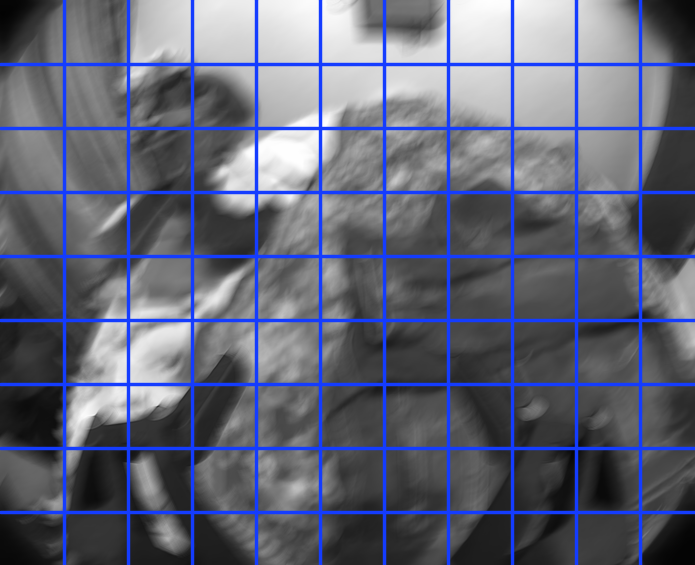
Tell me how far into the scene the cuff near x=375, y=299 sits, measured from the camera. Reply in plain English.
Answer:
273 millimeters, roughly.
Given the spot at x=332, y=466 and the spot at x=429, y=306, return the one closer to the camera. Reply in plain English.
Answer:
The spot at x=332, y=466.
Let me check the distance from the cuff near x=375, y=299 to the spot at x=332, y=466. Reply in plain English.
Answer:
approx 177 millimeters
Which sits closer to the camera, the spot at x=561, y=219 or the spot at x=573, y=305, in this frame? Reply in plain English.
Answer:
I'd say the spot at x=573, y=305.
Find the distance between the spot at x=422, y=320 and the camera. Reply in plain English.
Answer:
Roughly 288 millimeters.
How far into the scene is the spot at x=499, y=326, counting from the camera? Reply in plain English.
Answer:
It's roughly 273 millimeters from the lens.
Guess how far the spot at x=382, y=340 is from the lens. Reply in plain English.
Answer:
Maybe 256 millimeters.
